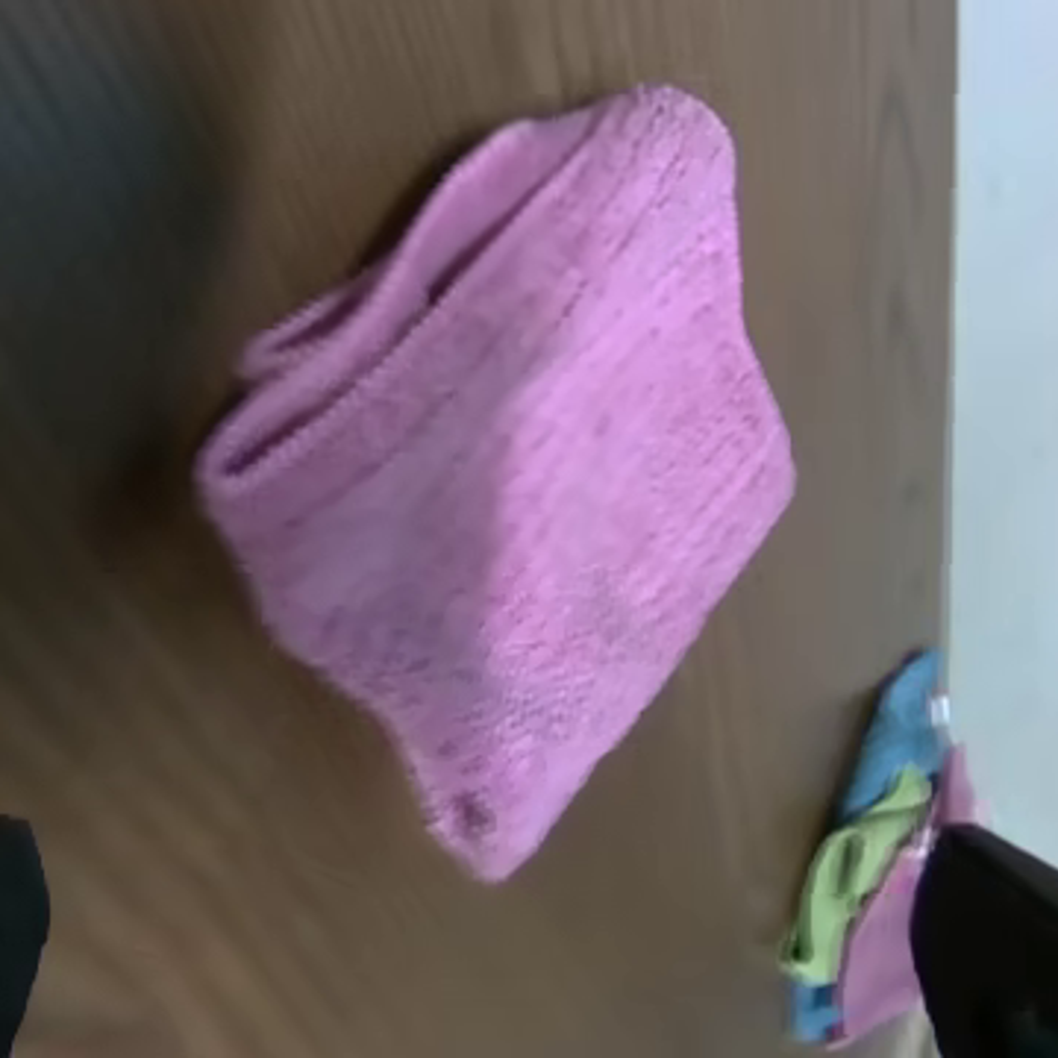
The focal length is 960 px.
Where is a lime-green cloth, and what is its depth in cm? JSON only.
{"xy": [856, 853], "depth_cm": 54.6}
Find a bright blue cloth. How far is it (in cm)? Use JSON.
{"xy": [903, 739], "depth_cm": 59.5}
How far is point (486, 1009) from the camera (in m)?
0.29
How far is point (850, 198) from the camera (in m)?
0.38
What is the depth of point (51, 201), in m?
0.13
